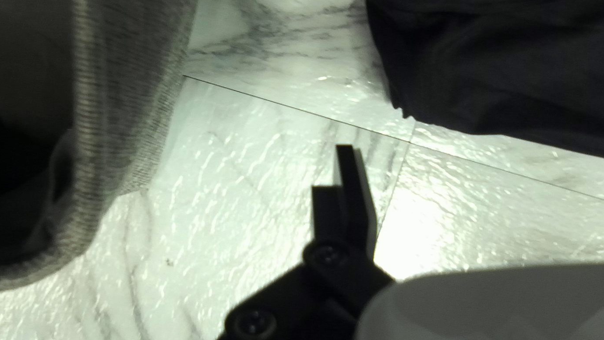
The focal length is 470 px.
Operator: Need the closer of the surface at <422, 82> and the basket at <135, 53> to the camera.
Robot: basket at <135, 53>
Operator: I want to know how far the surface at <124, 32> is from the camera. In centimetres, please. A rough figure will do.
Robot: 13
